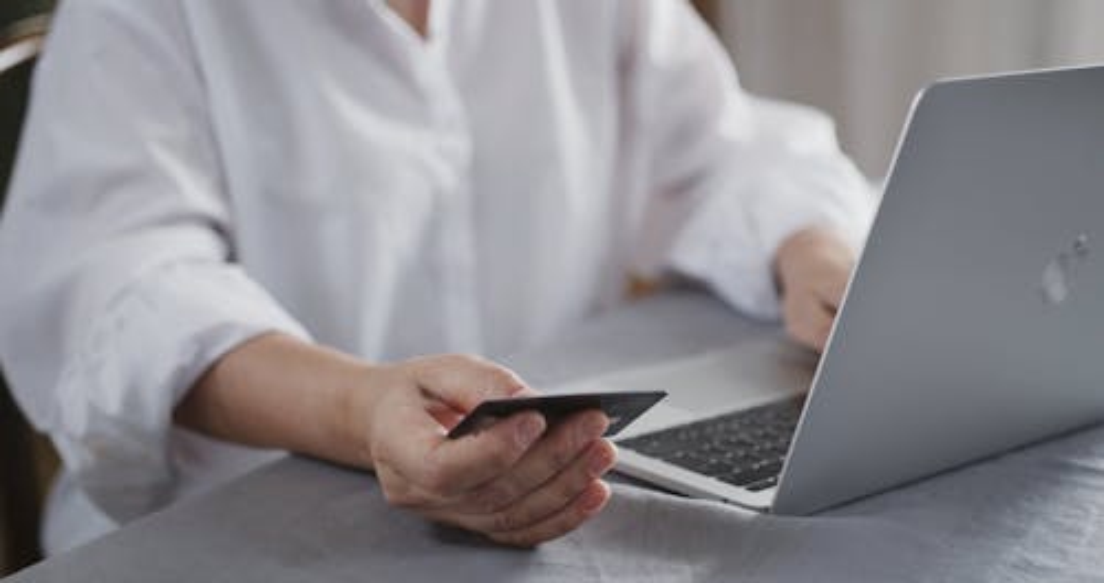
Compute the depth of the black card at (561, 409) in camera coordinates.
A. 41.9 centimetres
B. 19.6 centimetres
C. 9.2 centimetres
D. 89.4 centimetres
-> D
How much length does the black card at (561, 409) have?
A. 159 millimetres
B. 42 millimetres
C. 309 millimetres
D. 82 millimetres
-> D
